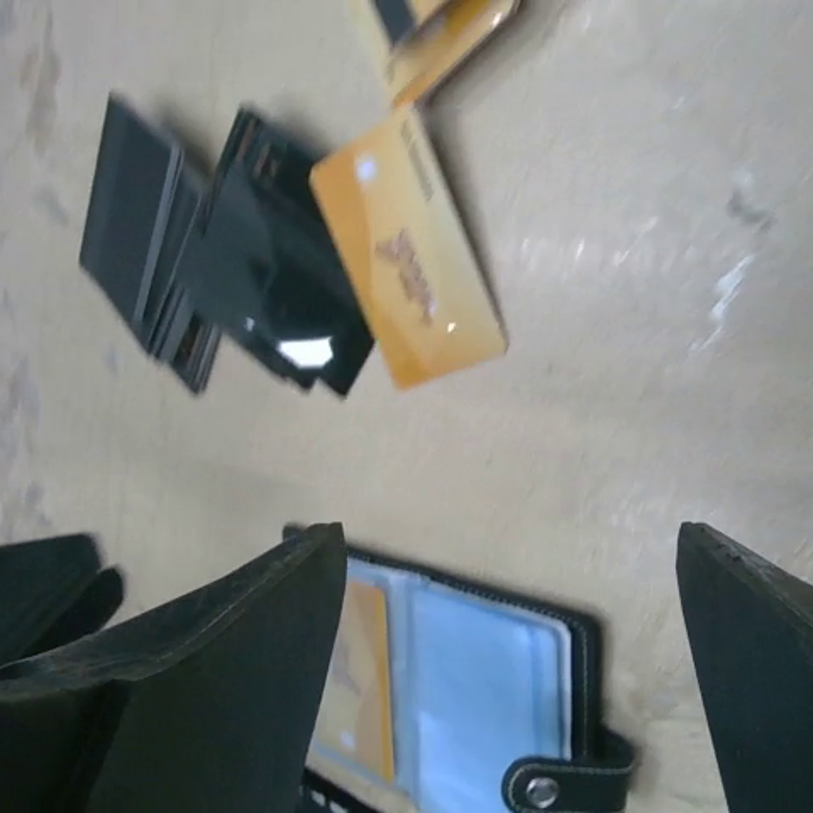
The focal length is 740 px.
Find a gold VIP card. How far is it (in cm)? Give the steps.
Location: (380, 187)
Edges: (360, 139), (455, 369)
Span in pixels = √((455 - 360)² + (369 - 139)²) = 249 px
Actual span ≈ 8.4 cm
Distance from the camera = focal length · actual span / span in pixels = 740 · 8.4 / 249 = 25.0 cm
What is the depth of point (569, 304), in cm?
22.9
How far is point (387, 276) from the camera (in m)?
0.262
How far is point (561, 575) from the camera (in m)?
0.247
